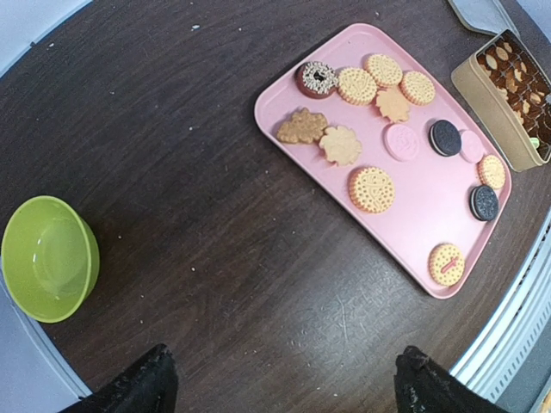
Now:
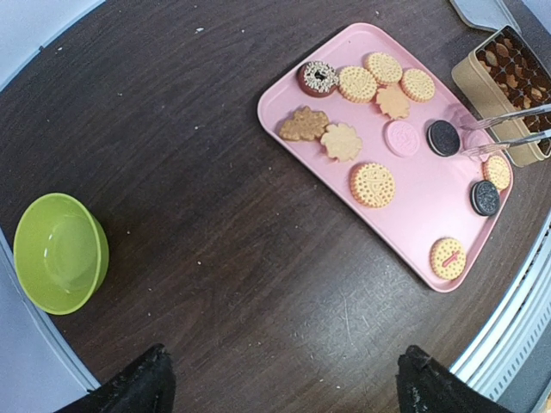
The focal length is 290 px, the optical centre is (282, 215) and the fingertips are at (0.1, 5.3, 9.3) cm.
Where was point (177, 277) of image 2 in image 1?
[170, 284]
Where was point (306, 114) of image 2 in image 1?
[305, 115]
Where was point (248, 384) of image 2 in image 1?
[244, 392]
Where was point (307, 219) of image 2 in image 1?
[305, 224]
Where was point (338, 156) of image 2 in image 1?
[337, 159]
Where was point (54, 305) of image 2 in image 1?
[44, 312]
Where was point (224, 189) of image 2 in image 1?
[219, 193]
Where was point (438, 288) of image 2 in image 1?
[437, 295]
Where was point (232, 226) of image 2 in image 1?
[227, 232]
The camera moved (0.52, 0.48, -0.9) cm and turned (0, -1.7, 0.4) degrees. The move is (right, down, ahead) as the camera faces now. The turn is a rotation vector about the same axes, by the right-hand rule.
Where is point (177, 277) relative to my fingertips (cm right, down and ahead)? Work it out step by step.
Same point in image 1: (170, 284)
Lens distortion: small
Corrected for the turn = (170, 284) rotated by (0, 1.7, -0.4) degrees = (180, 284)
Shift in y = 284 - 277 = 7 px, too small to triangulate
Estimated depth: about 27.0 cm
Right of the camera: about -10.4 cm
Down from the camera: about 6.1 cm
From the fingertips = (right, down, depth) - fingertips = (-10.4, 6.1, 27.0) - (0.1, 5.3, 9.3) = (-10.5, 0.8, 17.7) cm
Between the fingers? no
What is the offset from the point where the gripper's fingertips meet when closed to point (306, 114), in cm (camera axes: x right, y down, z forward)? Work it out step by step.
Same point in image 1: (305, 115)
Lens distortion: small
Corrected for the turn = (305, 115) rotated by (0, 1.7, -0.4) degrees = (313, 115)
Shift in x = 313 - 306 = 7 px, too small to triangulate
Estimated depth: about 29.0 cm
Right of the camera: about 2.5 cm
Down from the camera: about -10.6 cm
From the fingertips = (right, down, depth) - fingertips = (2.5, -10.6, 29.0) - (0.1, 5.3, 9.3) = (2.4, -15.9, 19.7) cm
Between the fingers? no
